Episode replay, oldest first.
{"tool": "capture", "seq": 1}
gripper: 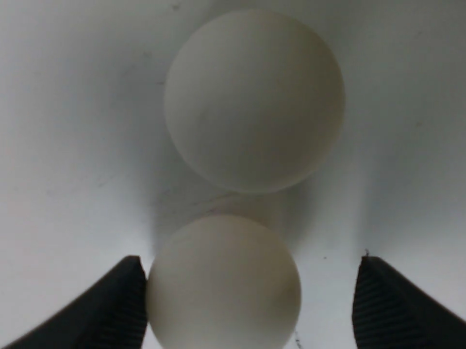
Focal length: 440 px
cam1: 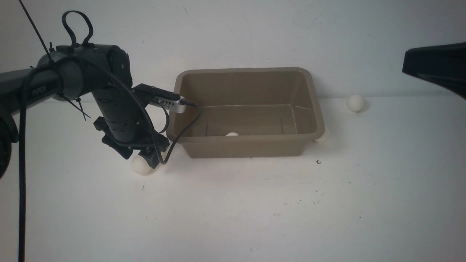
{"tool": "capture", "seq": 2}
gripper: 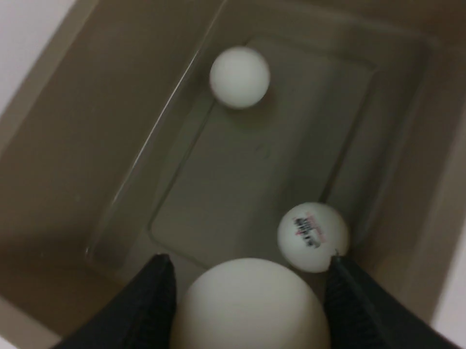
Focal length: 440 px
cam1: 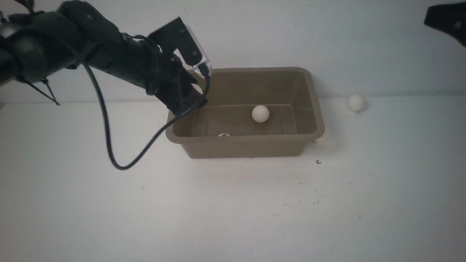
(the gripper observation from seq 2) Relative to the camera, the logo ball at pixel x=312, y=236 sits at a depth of 259 mm.
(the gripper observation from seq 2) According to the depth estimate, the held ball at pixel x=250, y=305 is 109 mm from the camera.
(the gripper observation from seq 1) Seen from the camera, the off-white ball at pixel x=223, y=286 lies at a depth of 100 mm.
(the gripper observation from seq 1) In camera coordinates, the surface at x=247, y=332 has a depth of 100 mm.
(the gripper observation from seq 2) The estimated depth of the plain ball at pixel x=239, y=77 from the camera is 294 mm.
